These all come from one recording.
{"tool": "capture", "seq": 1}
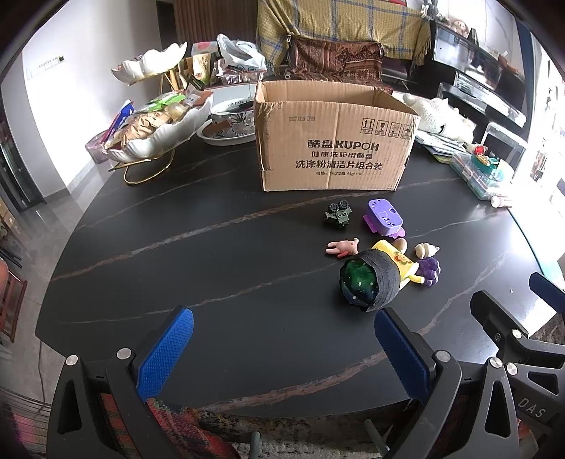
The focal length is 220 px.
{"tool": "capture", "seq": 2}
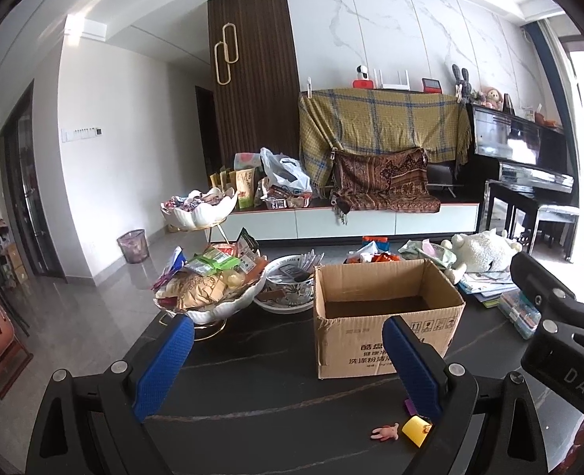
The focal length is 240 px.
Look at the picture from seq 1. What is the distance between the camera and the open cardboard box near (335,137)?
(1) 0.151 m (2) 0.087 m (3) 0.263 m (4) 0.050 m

3

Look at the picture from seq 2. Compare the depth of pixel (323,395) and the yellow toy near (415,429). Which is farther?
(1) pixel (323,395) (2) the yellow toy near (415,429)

1

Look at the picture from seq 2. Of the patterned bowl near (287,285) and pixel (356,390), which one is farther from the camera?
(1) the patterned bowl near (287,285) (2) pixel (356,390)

1

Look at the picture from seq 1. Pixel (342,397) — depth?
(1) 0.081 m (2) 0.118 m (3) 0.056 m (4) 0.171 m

4

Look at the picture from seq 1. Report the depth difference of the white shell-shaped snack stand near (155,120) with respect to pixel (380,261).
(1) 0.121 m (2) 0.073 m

1

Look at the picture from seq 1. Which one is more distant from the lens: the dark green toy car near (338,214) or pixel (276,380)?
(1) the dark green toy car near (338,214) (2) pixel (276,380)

1

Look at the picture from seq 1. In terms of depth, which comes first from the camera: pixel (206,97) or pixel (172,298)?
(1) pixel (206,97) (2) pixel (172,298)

2

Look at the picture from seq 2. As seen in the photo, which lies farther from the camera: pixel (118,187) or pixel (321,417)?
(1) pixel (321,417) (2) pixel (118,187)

2

